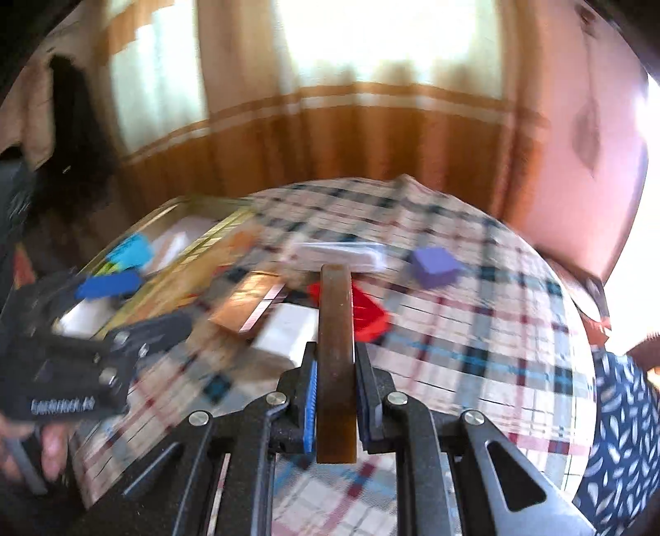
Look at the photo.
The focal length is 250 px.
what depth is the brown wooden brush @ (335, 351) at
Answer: 10.8 cm
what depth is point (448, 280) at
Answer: 22.2 cm
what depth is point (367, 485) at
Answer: 11.1 cm
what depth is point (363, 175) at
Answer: 65.1 cm
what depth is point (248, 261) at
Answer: 28.9 cm
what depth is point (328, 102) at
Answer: 55.3 cm
